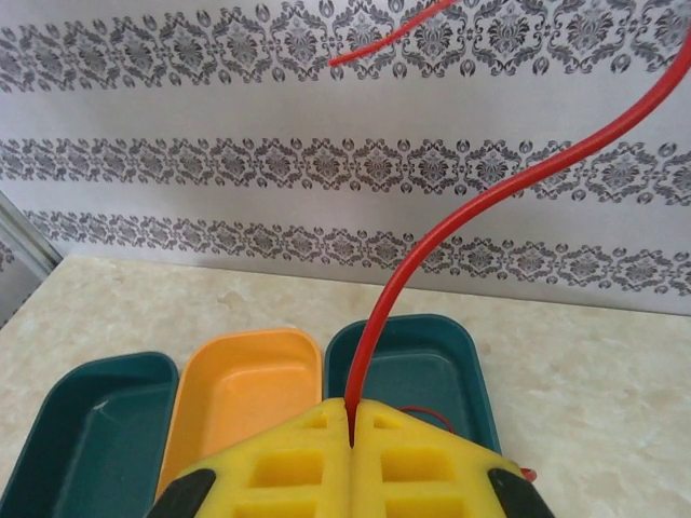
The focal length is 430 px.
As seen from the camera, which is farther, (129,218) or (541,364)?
(129,218)

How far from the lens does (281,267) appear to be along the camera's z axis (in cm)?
64.4

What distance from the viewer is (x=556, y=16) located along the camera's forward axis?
0.324 meters

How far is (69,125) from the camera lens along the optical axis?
0.535m

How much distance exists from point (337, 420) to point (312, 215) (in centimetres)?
48.0

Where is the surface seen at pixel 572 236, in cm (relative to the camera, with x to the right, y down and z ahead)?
(25.5, -3.0, 47.3)

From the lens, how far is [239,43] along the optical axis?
0.404 m

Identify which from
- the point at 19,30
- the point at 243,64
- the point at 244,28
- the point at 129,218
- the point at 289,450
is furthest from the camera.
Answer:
the point at 129,218

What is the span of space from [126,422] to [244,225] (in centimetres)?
29.3

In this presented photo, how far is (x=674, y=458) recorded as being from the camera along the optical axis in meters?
0.415

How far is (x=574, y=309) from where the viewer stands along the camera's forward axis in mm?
543

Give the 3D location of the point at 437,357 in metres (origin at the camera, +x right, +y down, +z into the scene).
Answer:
(0.113, 0.115, 0.519)

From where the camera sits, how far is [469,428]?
455 mm

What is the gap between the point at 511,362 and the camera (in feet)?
1.665

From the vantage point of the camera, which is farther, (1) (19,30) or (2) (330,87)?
(1) (19,30)

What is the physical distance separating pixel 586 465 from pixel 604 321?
0.185 m

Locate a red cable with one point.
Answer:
(454,222)

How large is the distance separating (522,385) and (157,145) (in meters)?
0.525
